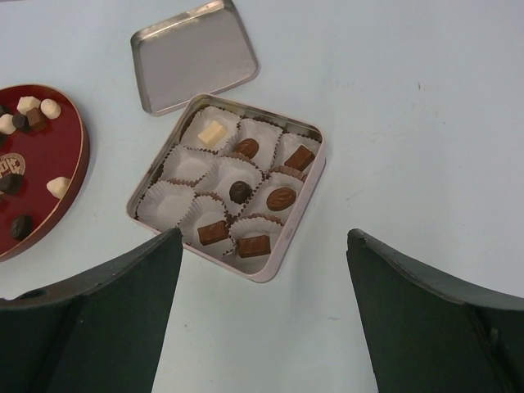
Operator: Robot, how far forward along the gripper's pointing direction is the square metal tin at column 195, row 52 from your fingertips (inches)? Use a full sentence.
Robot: The remaining forward travel before the fingers are even with the square metal tin at column 195, row 52 is 16.5 in.
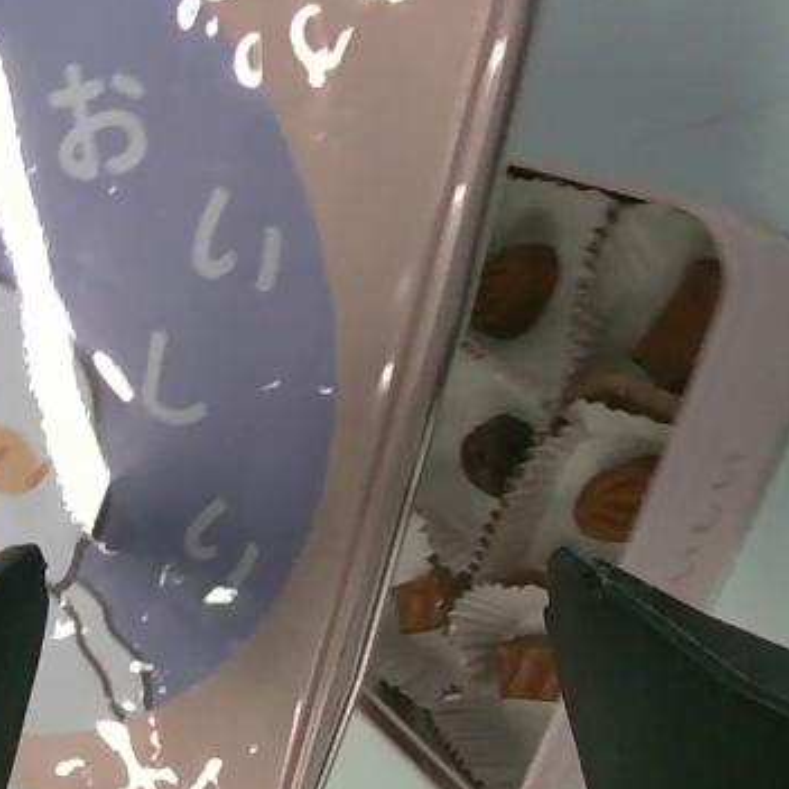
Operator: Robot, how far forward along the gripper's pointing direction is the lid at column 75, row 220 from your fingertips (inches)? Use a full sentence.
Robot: The remaining forward travel before the fingers are even with the lid at column 75, row 220 is 1.4 in.
